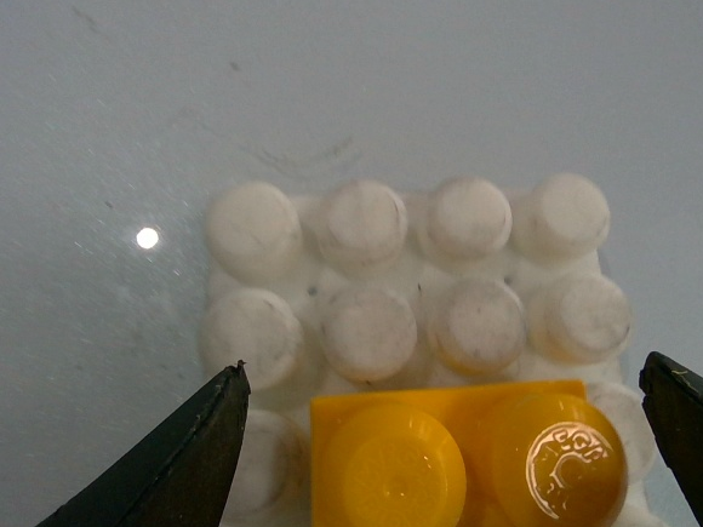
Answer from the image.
Operator: What is the separation between the fingertips and the yellow block at column 467, row 463 in cm?
Robot: 2.3 centimetres
